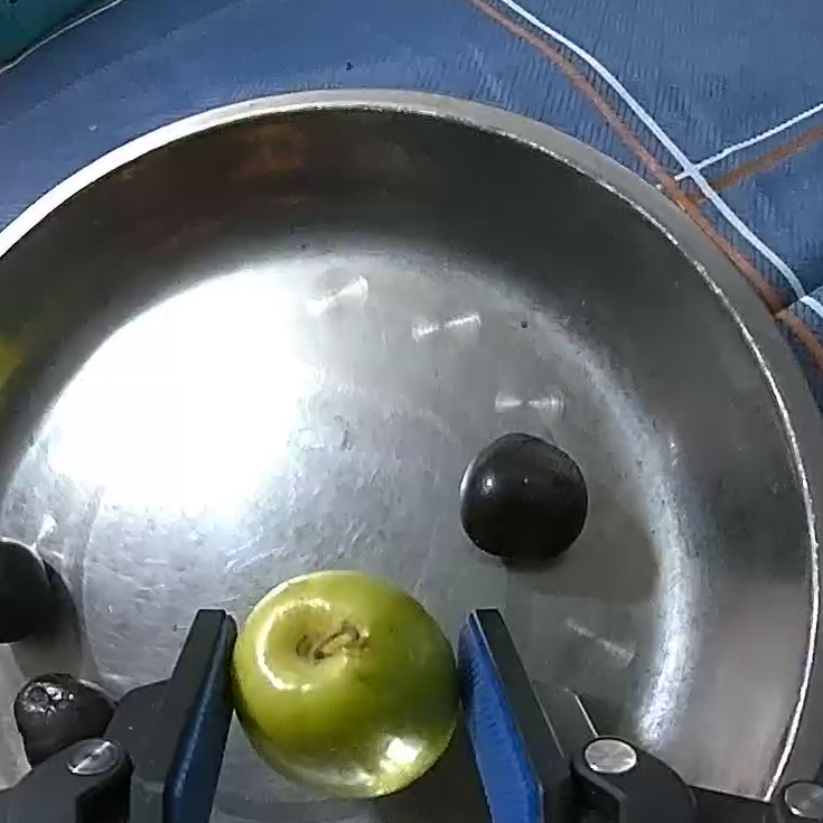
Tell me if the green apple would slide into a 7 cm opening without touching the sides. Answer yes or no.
Yes.

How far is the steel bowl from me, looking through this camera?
11.5 cm.

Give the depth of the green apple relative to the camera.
9.7 cm.

